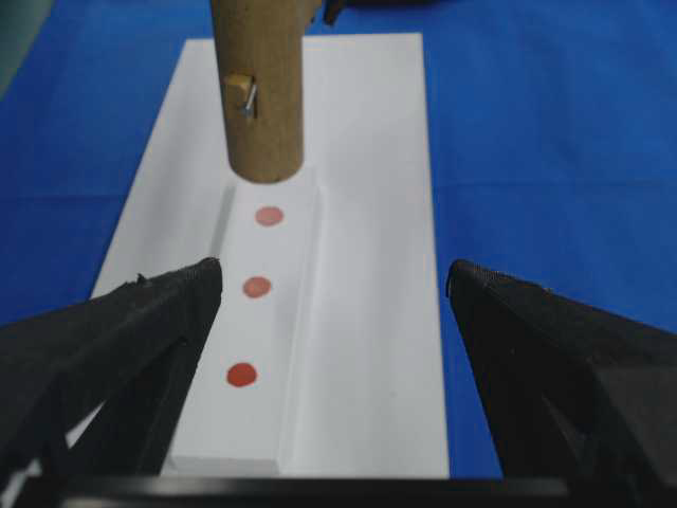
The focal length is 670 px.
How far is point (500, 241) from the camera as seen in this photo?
17.97 inches

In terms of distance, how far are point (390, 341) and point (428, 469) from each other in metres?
0.082

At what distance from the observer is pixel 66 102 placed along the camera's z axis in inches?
23.11

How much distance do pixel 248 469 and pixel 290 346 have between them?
0.072 metres

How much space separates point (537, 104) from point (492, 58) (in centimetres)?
6.8

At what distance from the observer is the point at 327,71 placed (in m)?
0.583

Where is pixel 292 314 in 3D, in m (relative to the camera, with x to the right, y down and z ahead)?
(-0.020, 0.031, 0.402)

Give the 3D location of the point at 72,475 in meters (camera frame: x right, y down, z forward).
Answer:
(-0.036, 0.030, 0.096)

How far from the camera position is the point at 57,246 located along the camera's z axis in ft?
1.585

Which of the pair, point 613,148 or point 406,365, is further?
point 613,148

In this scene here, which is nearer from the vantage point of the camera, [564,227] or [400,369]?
[400,369]

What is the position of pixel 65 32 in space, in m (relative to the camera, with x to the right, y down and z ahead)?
(-0.254, -0.226, 0.656)

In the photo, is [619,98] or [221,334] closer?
[221,334]

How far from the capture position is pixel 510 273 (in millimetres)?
438

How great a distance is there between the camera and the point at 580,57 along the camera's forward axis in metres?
0.581

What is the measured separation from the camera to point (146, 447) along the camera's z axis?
0.418ft

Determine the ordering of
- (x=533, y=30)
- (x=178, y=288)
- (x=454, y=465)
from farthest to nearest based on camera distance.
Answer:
(x=533, y=30), (x=454, y=465), (x=178, y=288)

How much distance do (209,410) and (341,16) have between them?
438 millimetres

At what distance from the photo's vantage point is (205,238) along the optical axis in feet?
1.557

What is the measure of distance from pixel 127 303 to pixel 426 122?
1.463 ft

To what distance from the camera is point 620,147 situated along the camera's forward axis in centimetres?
51.0

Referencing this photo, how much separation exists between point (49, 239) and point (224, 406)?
0.700 ft

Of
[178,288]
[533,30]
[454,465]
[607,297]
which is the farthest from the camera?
[533,30]
